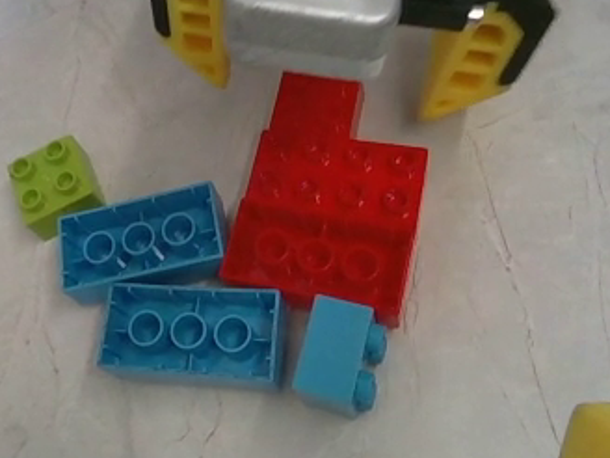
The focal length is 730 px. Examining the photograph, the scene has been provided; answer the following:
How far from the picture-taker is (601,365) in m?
0.260

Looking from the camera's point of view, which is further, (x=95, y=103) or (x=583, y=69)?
(x=95, y=103)

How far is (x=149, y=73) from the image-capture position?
1.074 ft

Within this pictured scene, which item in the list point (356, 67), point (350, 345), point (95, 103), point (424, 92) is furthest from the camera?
point (95, 103)

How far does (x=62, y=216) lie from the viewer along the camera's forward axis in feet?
0.912

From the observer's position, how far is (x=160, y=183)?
0.305 meters

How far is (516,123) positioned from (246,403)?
0.148m

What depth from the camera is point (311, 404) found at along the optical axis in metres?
0.256

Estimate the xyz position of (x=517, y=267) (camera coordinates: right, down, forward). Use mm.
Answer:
(74, 13, 275)

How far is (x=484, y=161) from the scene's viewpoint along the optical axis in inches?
11.48

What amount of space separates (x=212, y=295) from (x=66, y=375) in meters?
0.072

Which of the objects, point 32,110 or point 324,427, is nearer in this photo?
point 324,427

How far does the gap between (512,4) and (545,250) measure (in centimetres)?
9.1

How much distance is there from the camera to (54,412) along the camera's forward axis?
274 millimetres

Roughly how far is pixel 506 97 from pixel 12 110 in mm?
220

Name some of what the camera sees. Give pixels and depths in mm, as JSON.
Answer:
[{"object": "green square", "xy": [54, 181], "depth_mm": 285}, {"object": "small blue brick", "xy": [337, 356], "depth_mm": 239}]

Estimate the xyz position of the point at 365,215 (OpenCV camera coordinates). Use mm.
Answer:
(21, -5, 267)

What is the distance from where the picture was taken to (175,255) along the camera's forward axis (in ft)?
0.903
